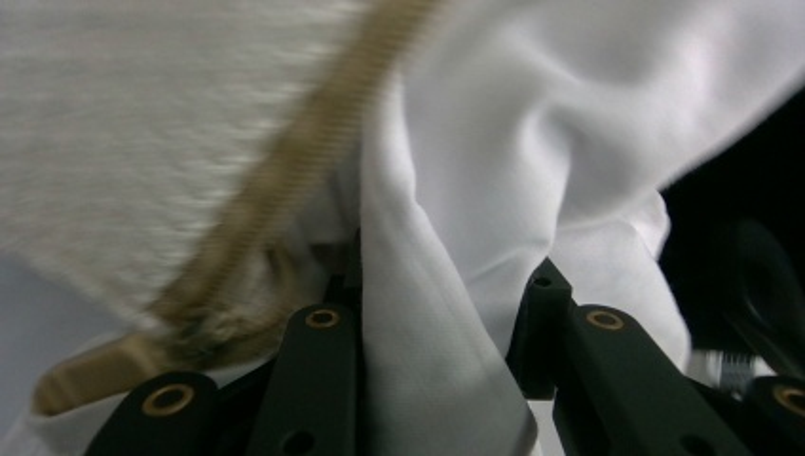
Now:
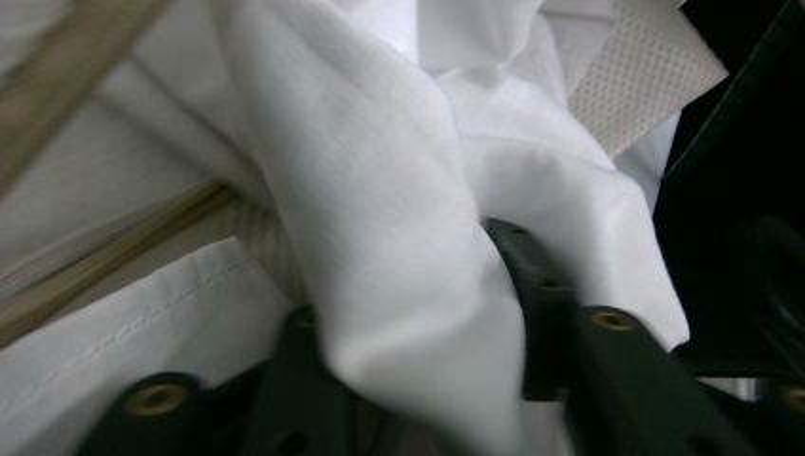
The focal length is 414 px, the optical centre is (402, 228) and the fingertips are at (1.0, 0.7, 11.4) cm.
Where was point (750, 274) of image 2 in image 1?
[726, 275]
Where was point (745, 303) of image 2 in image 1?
[719, 300]
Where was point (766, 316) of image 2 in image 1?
[736, 313]
